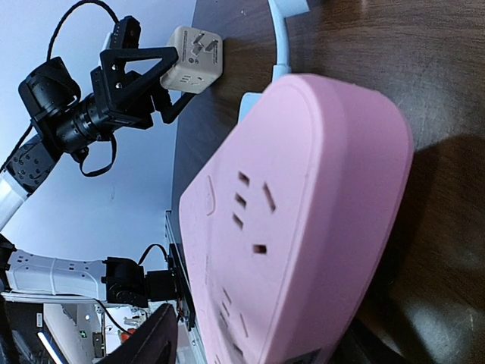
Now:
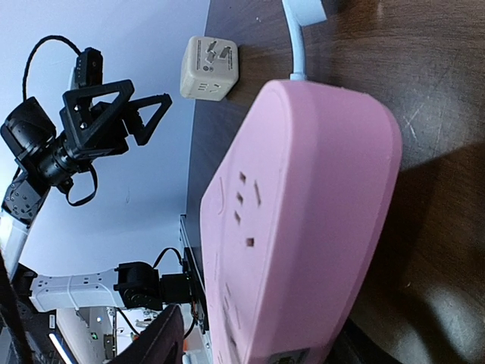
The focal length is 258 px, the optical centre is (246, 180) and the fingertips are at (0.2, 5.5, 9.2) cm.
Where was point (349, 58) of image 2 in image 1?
[331, 48]
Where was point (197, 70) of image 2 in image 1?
[182, 61]
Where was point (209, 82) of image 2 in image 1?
[193, 74]
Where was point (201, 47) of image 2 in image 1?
[188, 38]
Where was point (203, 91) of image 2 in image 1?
[185, 83]
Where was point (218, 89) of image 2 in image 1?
[201, 82]
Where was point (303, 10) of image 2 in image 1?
[286, 2]
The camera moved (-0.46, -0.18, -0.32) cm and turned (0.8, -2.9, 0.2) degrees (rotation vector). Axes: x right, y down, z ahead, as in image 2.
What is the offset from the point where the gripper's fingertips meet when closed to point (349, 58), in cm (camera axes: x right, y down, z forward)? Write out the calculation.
Same point in image 1: (331, 48)
Lens distortion: too large to triangulate
Depth: about 11.7 cm
Right of the camera: about 5.4 cm
Down from the camera: about -6.4 cm
From the fingertips = (right, down, depth) - fingertips = (5.4, -6.4, 11.7) - (0.2, 5.5, 9.2) = (5.2, -11.9, 2.5) cm
Between the fingers? no
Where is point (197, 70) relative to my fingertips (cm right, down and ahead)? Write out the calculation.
Same point in image 1: (182, 61)
Lens distortion: too large to triangulate
Depth: about 24.6 cm
Right of the camera: about -5.0 cm
Down from the camera: about -11.4 cm
From the fingertips = (right, down, depth) - fingertips = (-5.0, -11.4, 24.6) - (0.2, 5.5, 9.2) = (-5.2, -16.9, 15.4) cm
Between the fingers? no
